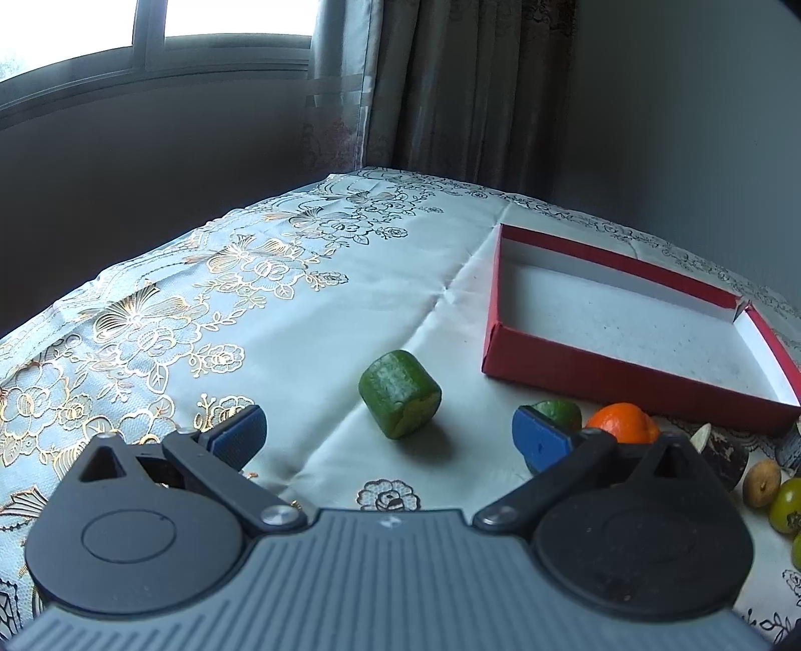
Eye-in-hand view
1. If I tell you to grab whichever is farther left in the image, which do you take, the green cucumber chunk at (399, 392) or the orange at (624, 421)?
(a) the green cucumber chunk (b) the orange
a
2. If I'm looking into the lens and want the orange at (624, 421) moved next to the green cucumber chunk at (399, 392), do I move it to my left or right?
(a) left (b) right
b
